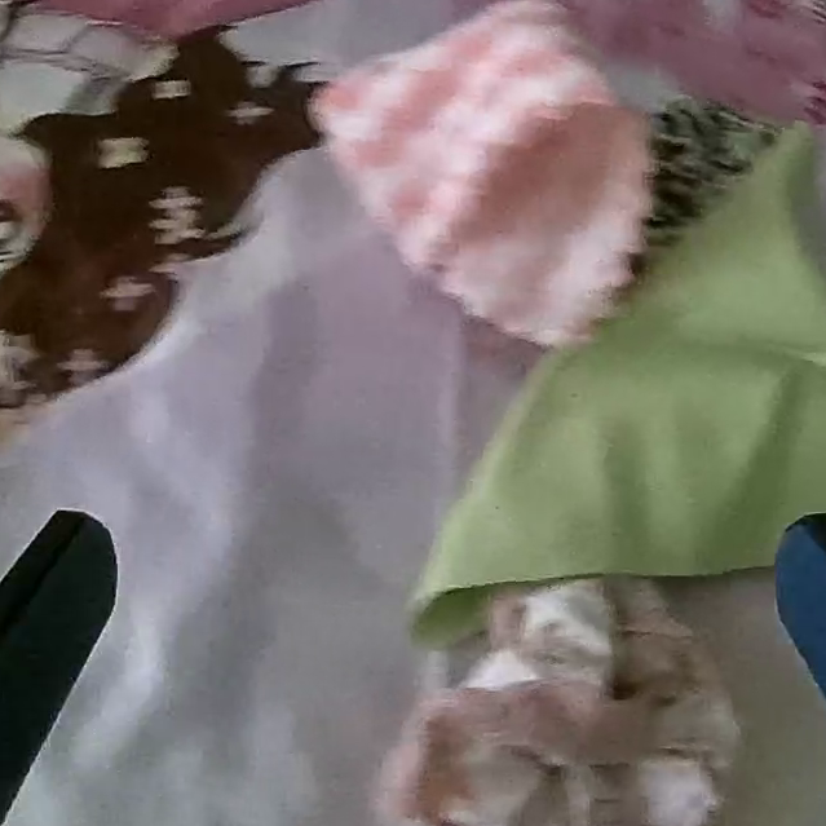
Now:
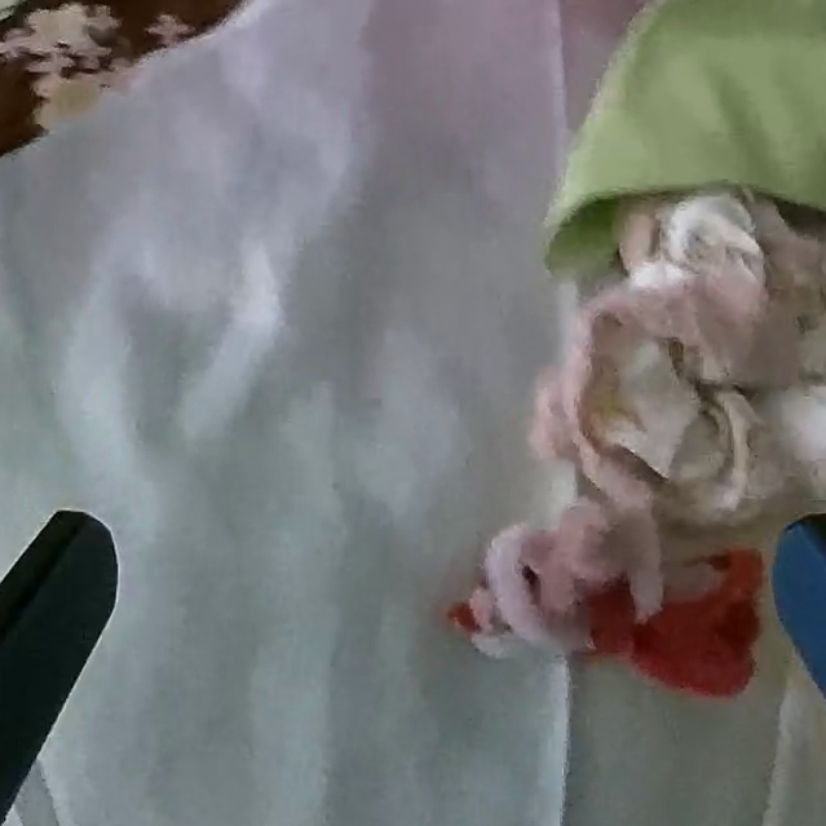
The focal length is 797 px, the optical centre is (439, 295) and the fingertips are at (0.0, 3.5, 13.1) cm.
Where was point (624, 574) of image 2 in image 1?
out of view
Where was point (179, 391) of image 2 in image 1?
[74, 727]
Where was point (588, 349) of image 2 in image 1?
[424, 742]
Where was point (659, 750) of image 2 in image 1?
out of view
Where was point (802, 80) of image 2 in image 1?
[706, 425]
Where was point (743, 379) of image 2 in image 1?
[588, 761]
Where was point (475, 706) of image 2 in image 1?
out of view
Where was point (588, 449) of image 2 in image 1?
[423, 821]
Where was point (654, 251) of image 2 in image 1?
[516, 634]
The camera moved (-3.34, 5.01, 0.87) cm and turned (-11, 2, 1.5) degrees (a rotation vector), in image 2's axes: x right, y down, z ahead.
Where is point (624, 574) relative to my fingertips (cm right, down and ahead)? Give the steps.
In image 1: out of view, so can't triangulate
Estimated depth ~ 12.8 cm
Right of the camera ~ 3.2 cm
Down from the camera ~ 4.8 cm
From the fingertips = (right, down, depth) - fingertips = (3.2, 4.8, 12.8) - (0.0, 3.5, 13.1) = (3.2, 1.3, -0.3) cm
Would the fingertips close on that exact spot? maybe
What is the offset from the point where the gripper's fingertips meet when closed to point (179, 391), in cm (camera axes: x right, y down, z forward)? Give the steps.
In image 1: (74, 727)
Lens distortion: too large to triangulate
Estimated depth ~ 14.8 cm
Right of the camera ~ -5.1 cm
Down from the camera ~ 1.9 cm
From the fingertips = (right, down, depth) - fingertips = (-5.1, 1.9, 14.8) - (0.0, 3.5, 13.1) = (-5.1, -1.6, 1.7) cm
Would the fingertips close on that exact spot? no
